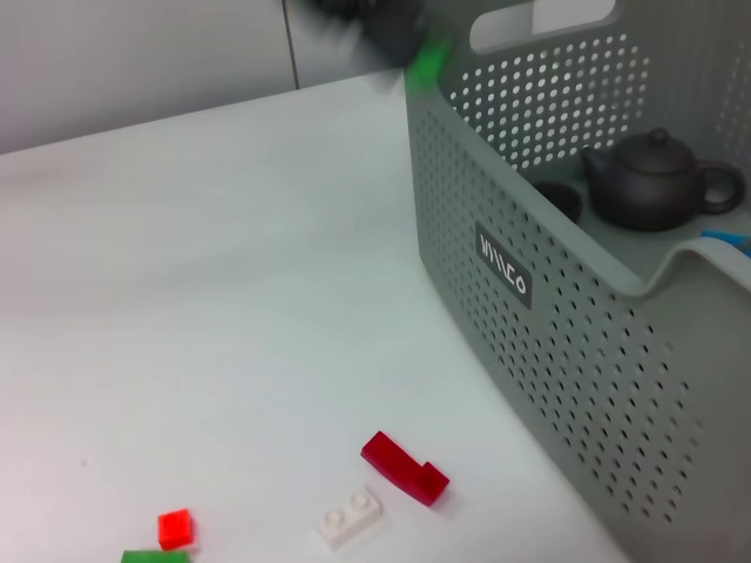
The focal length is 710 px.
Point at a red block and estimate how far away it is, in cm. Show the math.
Position in the image: (176, 524)
Endpoints: (159, 534), (192, 526)
Apparent size = sqrt((192 - 159)^2 + (534 - 526)^2) = 34 px
Real size ≈ 1.7 cm
Depth = focal length * real size / apparent size = 710 * 1.7 / 34 = 35.5 cm
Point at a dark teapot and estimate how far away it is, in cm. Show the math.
Position in the image: (648, 187)
Endpoints: (592, 198), (722, 163)
Apparent size = sqrt((722 - 592)^2 + (198 - 163)^2) = 135 px
Real size ≈ 9.6 cm
Depth = focal length * real size / apparent size = 710 * 9.6 / 135 = 50.5 cm
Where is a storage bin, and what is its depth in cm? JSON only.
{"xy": [608, 331], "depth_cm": 28.3}
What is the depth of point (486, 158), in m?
0.330
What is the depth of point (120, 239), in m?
0.572
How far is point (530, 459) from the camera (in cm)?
38.9
